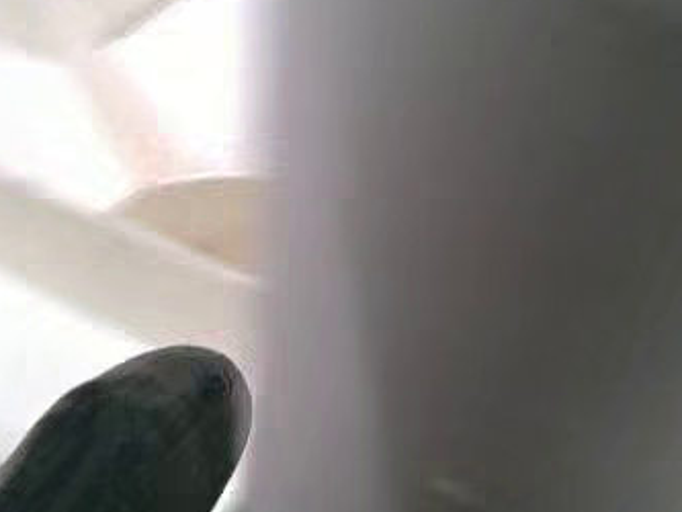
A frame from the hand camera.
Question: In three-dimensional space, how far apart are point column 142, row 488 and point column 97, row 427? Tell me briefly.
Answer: It comes to 0.007 meters.

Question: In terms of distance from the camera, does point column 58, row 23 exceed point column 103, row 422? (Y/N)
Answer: Y

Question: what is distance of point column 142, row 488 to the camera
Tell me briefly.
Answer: 0.071 meters, roughly.

